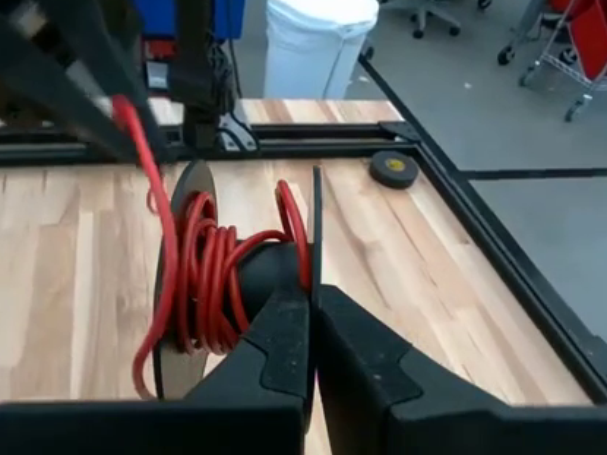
What's the camera depth reading for the surface at (562, 218) in inches?
84.8 inches

What's the camera depth reading for the surface at (398, 343) in inches?
3.0 inches

What's the camera depth reading for the surface at (277, 62) in inches?
73.5 inches

What's the camera depth reading for the surface at (91, 41) in inches?
5.9 inches

